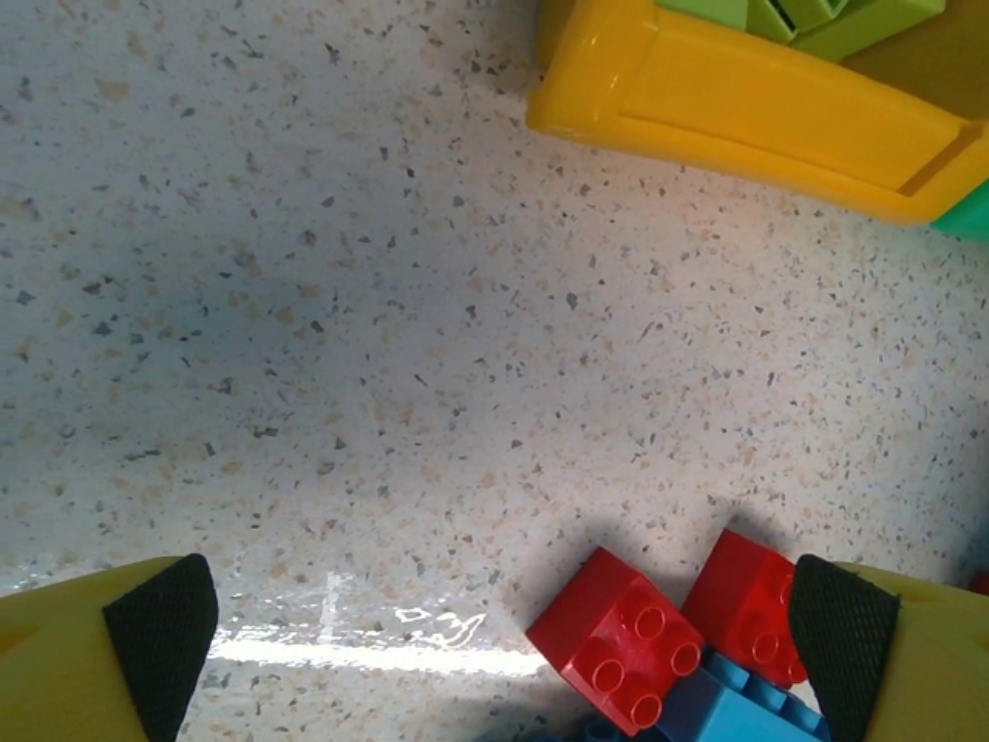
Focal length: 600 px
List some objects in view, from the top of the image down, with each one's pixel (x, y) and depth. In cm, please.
- yellow plastic bin: [645, 78], 11.3 cm
- teal plastic object: [969, 220], 15.9 cm
- red toy brick: [739, 602], 16.5 cm
- red toy brick: [611, 634], 14.7 cm
- blue toy brick: [720, 701], 14.6 cm

